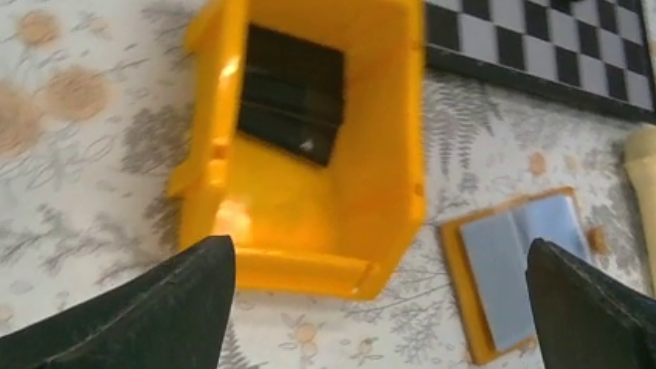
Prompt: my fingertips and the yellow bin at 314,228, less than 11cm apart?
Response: No.

